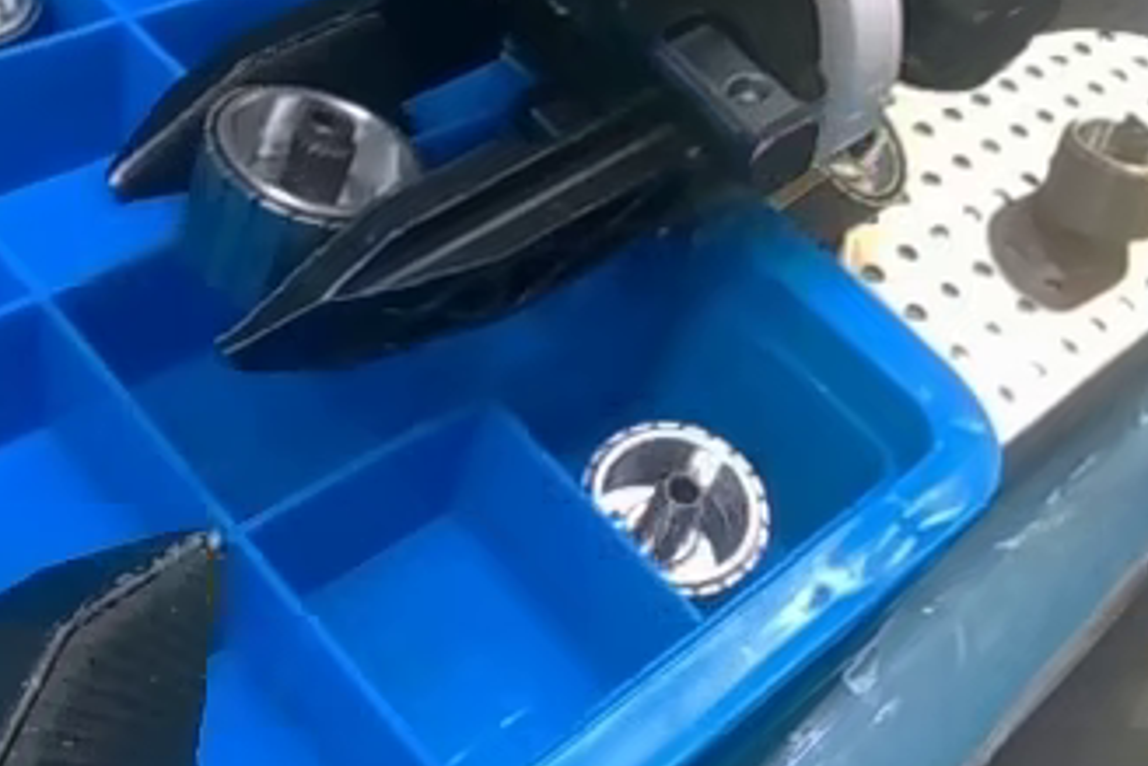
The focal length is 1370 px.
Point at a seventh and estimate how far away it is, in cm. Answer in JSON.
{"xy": [271, 155], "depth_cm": 20.6}
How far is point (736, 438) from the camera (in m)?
0.265
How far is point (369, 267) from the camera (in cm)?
19.7
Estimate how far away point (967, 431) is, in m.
0.236
